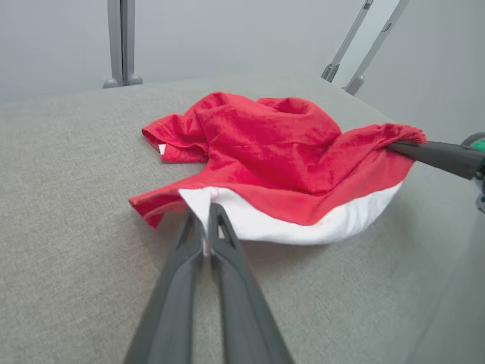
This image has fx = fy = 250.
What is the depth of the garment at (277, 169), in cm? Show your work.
True size: about 24.2 cm
Opposite edges: (160, 153), (399, 186)
Size in pixels = sqrt((399 - 160)^2 + (186 - 153)^2) = 241 px
Distance from the camera = focal length * true size / size in pixels = 250 * 24.2 / 241 = 25.1 cm
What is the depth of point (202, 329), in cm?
18.2
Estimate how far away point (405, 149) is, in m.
0.246
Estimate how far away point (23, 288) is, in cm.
16.9
